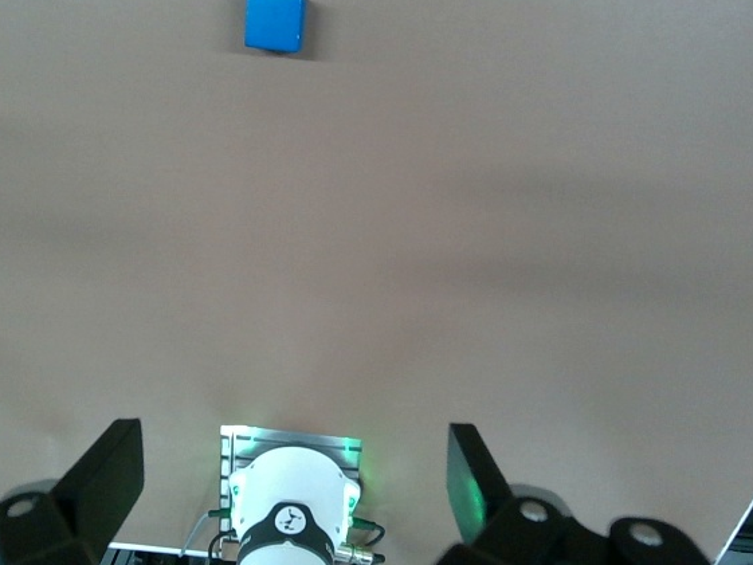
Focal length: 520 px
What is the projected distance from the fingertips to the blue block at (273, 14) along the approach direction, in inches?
13.2
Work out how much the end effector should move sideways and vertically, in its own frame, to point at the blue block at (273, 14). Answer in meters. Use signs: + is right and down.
-0.042, -0.233
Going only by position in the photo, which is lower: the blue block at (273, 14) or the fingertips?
the fingertips
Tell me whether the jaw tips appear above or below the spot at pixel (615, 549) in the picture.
above
